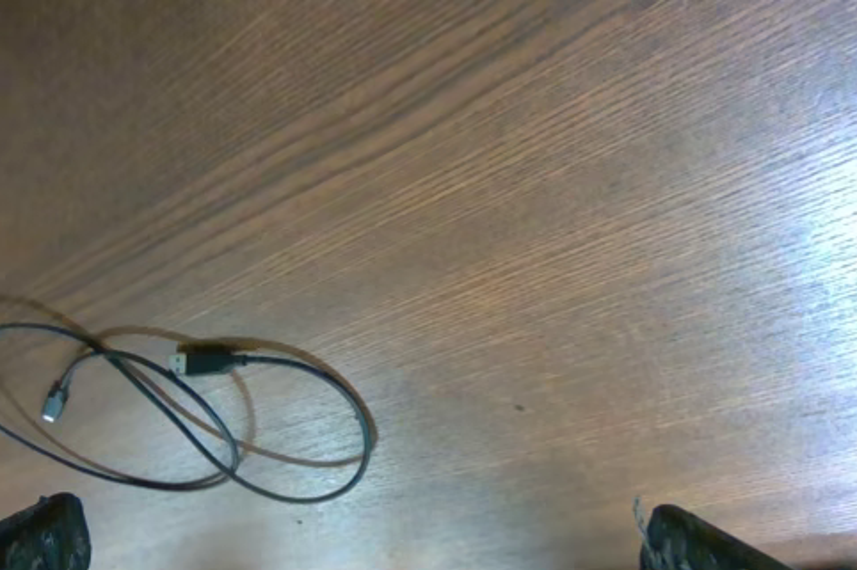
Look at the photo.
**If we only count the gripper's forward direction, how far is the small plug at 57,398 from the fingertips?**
24.7 centimetres

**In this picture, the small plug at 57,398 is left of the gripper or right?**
Left

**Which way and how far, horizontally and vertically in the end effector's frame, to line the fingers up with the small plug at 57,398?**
20.7 centimetres to the left, then 13.4 centimetres down

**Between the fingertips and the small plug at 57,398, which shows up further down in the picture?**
The fingertips

